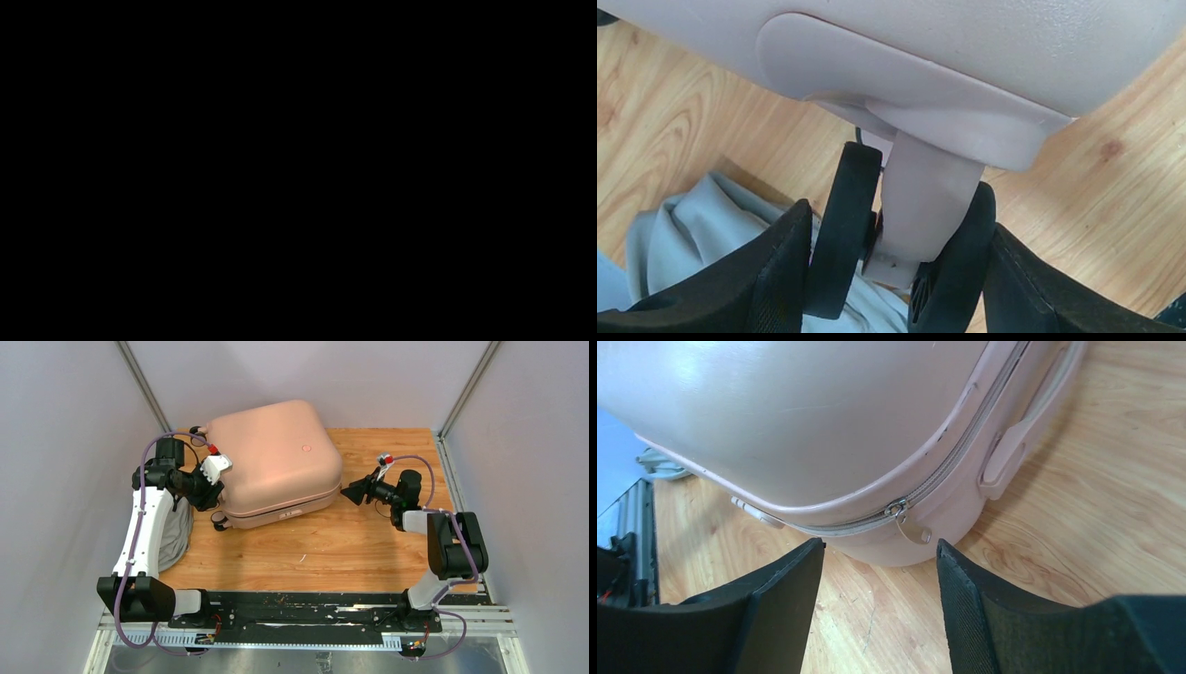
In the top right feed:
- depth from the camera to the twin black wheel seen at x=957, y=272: 12.4 centimeters.
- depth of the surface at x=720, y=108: 37.4 centimeters.
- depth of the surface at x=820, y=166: 37.1 centimeters.
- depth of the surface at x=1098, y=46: 8.1 centimeters.
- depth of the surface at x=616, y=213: 41.3 centimeters.
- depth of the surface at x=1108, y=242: 34.4 centimeters.
